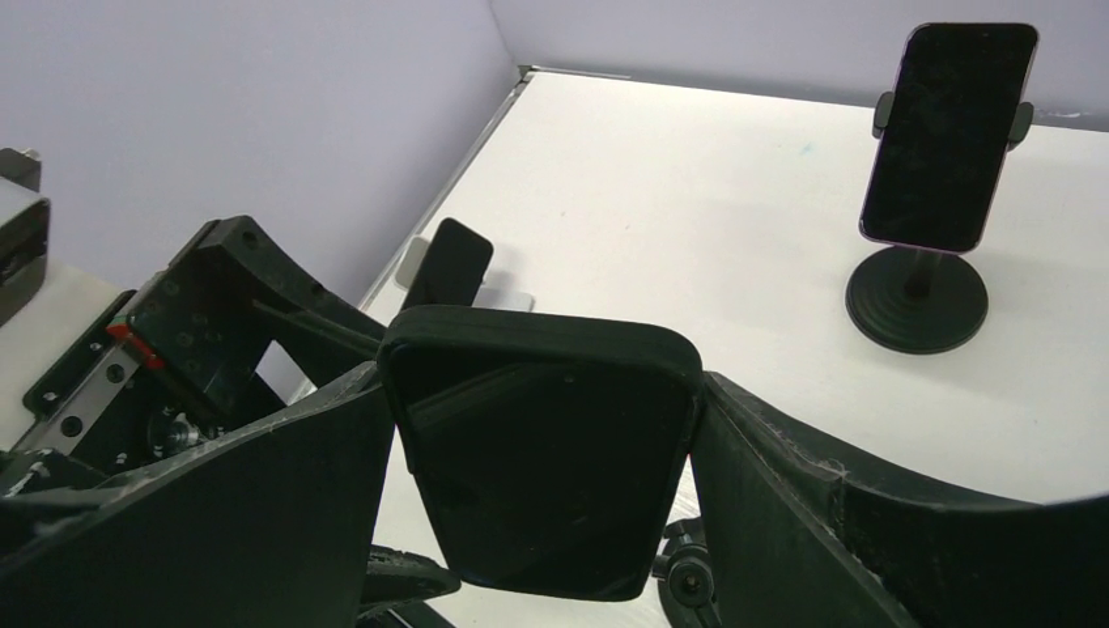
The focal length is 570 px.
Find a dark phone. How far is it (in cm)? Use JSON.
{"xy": [459, 251], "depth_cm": 63.0}
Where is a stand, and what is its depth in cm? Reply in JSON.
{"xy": [918, 300], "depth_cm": 50.6}
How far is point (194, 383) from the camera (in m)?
0.188
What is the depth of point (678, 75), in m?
0.779
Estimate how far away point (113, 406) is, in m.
0.165
